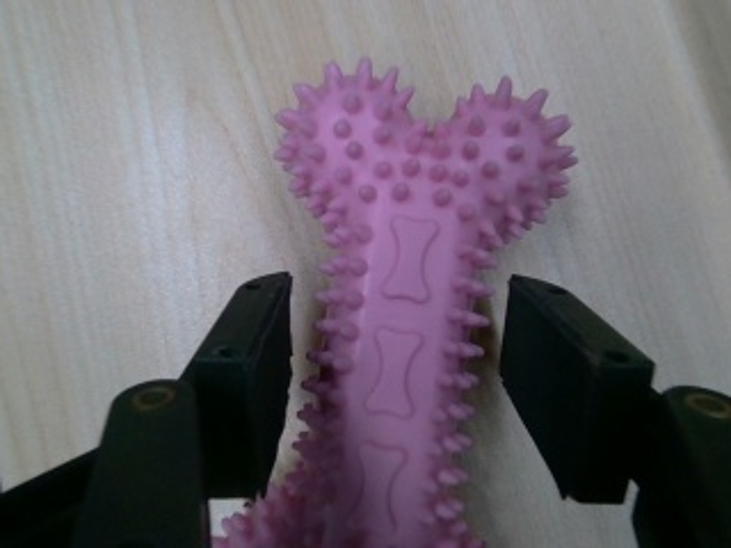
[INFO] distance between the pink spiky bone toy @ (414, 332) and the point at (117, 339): 3 in.
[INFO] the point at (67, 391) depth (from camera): 5 in.
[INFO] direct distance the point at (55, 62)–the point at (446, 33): 4 in.
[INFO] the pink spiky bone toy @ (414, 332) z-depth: 4 in.
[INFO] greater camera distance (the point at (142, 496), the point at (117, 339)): The point at (117, 339).
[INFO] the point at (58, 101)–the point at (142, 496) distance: 5 in.
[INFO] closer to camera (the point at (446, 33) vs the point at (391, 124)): The point at (391, 124).
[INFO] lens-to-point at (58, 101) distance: 5 in.
